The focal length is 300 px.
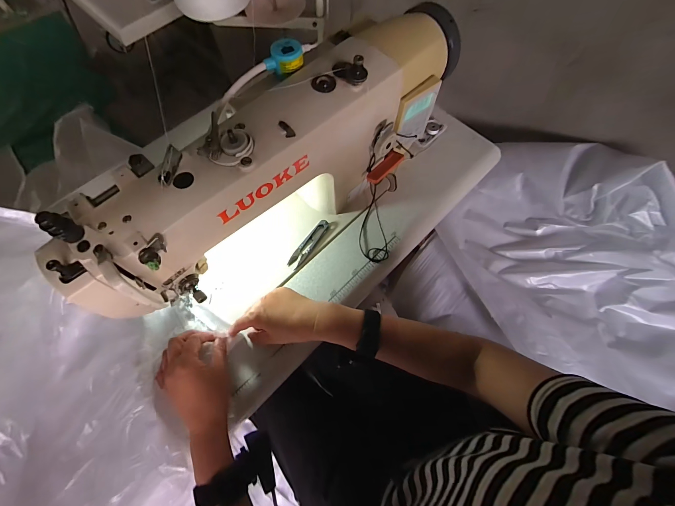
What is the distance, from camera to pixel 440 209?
0.561 m

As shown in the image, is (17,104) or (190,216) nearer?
(190,216)

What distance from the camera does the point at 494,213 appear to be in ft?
2.781

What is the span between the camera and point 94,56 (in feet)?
5.934

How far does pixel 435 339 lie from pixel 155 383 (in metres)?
0.383

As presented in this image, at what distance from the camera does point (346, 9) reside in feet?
2.123

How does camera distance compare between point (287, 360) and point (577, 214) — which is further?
point (577, 214)

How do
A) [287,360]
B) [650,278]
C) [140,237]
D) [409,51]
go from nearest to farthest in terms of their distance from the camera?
[140,237]
[409,51]
[287,360]
[650,278]

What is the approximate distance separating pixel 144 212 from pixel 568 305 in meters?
0.864

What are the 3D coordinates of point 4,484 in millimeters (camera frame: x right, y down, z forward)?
(-351, 244, 312)

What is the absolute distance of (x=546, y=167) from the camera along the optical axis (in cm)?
72.6

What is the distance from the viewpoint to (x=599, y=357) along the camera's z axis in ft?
2.174

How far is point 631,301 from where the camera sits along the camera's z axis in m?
0.730

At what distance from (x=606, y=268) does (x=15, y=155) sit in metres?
2.546

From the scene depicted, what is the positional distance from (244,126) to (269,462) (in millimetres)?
429

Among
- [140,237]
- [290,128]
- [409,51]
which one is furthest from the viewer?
[409,51]

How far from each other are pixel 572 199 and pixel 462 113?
47.6 centimetres

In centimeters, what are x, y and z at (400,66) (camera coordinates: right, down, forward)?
(8.2, -24.4, 38.6)

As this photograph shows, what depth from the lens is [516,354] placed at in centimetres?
35.3

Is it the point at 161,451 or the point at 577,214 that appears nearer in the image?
the point at 161,451

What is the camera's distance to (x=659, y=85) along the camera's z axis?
0.566 metres

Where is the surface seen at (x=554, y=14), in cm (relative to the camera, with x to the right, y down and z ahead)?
(52.4, -57.5, 71.5)

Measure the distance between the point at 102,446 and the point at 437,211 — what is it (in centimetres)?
61.0
